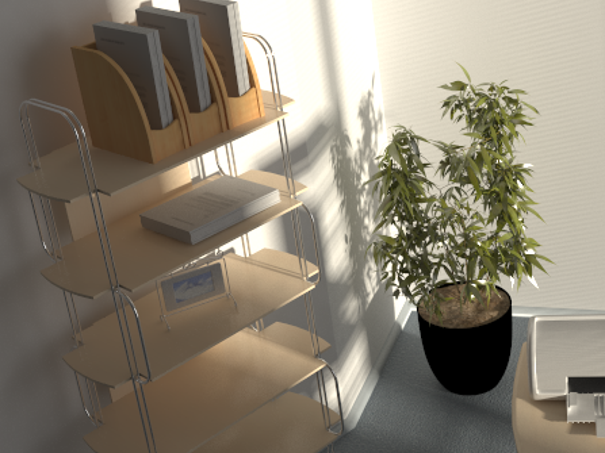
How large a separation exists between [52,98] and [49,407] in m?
0.84

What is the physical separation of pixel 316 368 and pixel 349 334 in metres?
0.83

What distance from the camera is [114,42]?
285 centimetres

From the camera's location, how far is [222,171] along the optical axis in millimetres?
3368

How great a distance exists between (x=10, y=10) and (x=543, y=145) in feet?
6.95

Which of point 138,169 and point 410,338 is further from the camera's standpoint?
point 410,338

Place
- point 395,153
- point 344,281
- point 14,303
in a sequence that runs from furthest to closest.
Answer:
point 344,281 > point 395,153 > point 14,303

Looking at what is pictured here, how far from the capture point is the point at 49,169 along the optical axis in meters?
2.89

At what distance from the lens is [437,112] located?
438cm

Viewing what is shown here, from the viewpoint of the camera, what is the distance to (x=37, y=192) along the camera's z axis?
9.11ft

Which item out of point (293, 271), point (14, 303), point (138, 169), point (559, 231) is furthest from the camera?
point (559, 231)

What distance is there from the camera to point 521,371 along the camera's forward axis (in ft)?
9.83

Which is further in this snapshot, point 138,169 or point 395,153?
point 395,153

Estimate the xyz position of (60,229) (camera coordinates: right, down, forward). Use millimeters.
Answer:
(-628, 6, 3143)

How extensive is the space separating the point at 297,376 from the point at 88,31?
1.08 metres

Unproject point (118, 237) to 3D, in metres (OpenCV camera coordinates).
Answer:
(-0.47, 0.03, 3.09)

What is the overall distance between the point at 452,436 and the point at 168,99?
174cm

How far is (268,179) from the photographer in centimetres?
329

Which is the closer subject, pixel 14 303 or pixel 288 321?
pixel 14 303

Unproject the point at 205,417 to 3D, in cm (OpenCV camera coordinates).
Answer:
(-26, 50, 319)

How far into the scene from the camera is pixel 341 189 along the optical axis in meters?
4.02

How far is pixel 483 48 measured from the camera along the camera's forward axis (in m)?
4.20

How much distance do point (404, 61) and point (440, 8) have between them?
9.7 inches
